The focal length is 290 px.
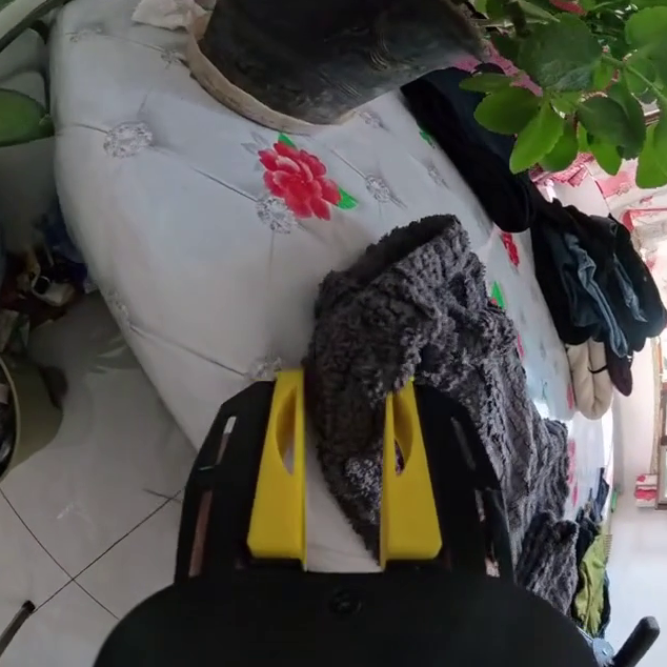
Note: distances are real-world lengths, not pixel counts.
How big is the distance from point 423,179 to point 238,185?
0.23 m

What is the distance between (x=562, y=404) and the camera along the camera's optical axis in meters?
0.51

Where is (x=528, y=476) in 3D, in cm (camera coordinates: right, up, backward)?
(19.3, -13.5, -22.7)

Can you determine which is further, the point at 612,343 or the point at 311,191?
the point at 612,343

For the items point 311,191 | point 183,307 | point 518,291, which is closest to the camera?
point 183,307

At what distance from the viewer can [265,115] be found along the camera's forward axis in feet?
0.58

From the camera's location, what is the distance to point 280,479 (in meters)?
0.07

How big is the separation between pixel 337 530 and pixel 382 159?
1.058 feet

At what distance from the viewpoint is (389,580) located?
0.141 ft

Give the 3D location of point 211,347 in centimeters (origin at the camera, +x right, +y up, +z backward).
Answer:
(-6.2, -0.6, -14.4)

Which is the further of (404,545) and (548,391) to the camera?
(548,391)

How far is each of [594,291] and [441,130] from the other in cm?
42.1

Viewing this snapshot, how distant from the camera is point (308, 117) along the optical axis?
187mm

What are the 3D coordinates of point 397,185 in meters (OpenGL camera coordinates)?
(0.061, 0.148, -0.273)

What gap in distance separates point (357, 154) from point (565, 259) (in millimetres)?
463

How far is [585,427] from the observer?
26.74 inches

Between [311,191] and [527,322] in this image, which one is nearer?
[311,191]

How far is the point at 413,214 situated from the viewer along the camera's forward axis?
277 millimetres

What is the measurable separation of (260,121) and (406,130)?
21.6 cm

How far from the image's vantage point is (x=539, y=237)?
0.54 meters

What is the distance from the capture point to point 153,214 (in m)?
0.14

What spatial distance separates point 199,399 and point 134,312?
2.32 inches

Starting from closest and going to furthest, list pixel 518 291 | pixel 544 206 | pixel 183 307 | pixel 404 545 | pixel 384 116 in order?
pixel 404 545 → pixel 183 307 → pixel 384 116 → pixel 518 291 → pixel 544 206
